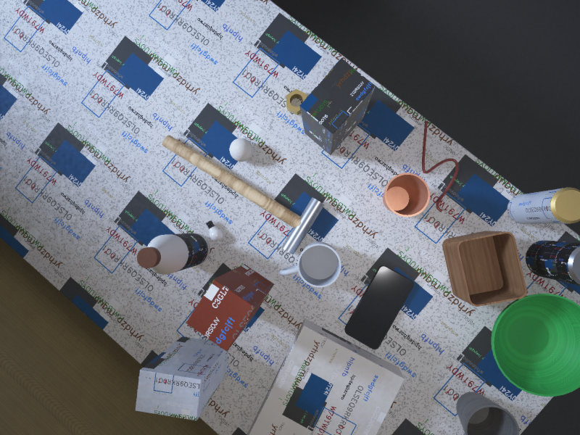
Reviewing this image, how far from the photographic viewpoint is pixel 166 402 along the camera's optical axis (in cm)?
54.1

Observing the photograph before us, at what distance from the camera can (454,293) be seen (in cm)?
65.9

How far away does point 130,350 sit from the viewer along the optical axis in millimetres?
721

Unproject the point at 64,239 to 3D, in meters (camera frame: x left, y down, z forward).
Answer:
(0.458, 0.045, 0.739)

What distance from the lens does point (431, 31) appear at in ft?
4.179

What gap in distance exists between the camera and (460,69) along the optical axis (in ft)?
4.142

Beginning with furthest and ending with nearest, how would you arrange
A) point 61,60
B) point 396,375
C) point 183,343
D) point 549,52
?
point 549,52 → point 61,60 → point 183,343 → point 396,375

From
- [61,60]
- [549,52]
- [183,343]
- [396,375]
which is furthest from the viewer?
[549,52]

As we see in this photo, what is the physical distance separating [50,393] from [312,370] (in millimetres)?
419

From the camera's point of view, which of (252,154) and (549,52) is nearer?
(252,154)

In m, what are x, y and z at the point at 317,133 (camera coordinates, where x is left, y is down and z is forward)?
(-0.046, -0.142, 0.615)

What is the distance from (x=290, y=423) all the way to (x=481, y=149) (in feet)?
3.532

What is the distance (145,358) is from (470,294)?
634 mm

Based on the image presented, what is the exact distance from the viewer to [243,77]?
71.3 centimetres

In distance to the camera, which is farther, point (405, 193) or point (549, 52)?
point (549, 52)

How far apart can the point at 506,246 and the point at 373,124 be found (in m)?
0.316

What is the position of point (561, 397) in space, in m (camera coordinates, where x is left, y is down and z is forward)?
(-0.905, 0.600, 1.210)

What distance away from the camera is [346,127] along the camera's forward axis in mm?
598

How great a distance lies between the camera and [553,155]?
122.9 centimetres

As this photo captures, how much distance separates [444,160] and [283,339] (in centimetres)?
45.1

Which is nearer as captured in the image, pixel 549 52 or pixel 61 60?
pixel 61 60

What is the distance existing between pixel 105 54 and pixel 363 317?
0.732 metres

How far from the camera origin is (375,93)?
69.0cm
